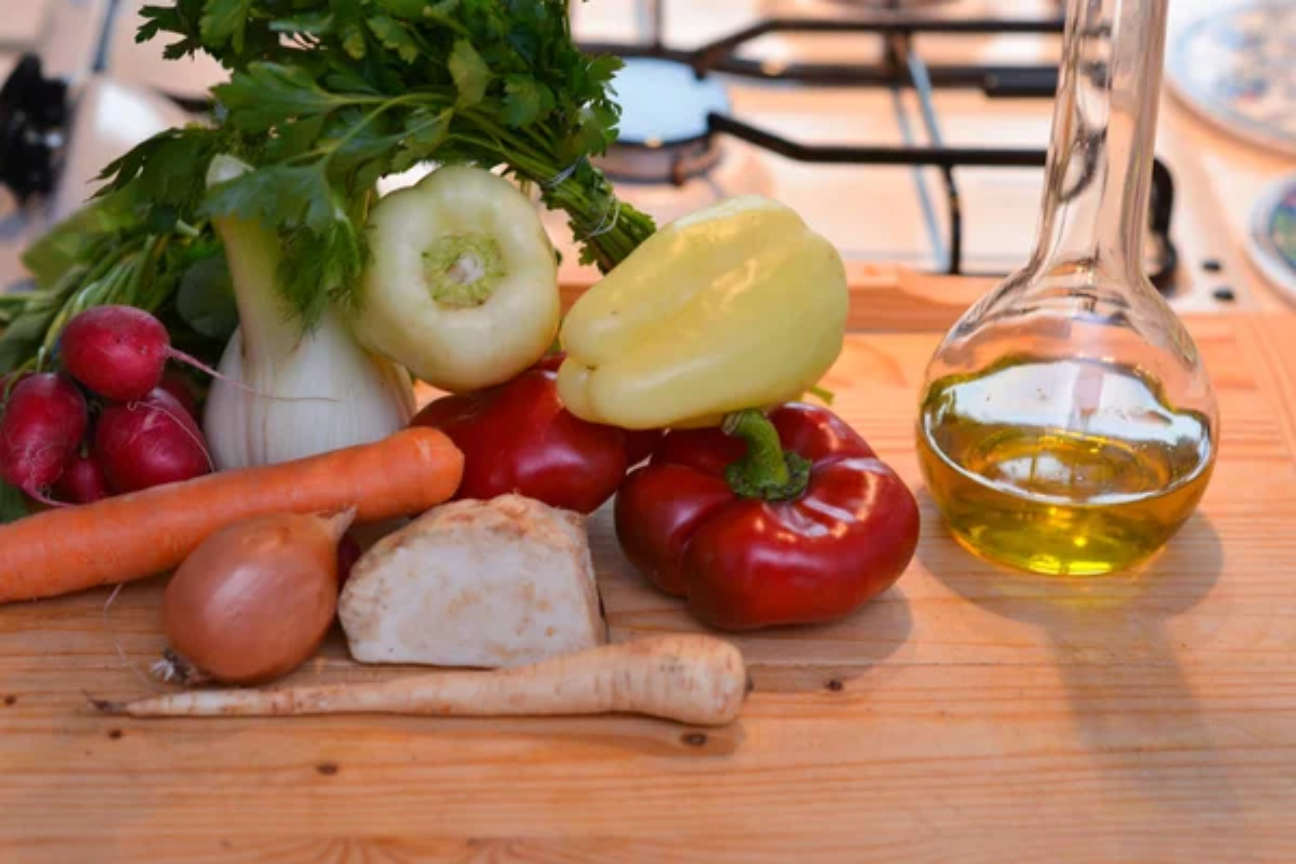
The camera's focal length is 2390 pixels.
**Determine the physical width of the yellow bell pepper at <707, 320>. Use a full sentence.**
To fit around the yellow bell pepper at <707, 320>, the fingers should spread 6.3 centimeters.

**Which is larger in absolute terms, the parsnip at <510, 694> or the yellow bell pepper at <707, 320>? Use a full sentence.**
Between the yellow bell pepper at <707, 320> and the parsnip at <510, 694>, the bigger item is the parsnip.

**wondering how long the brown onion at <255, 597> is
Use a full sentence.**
Taking its longest dimension, the brown onion at <255, 597> measures about 7.1 centimeters.

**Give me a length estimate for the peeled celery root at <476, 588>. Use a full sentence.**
At its longest, the peeled celery root at <476, 588> measures roughly 7.9 centimeters.

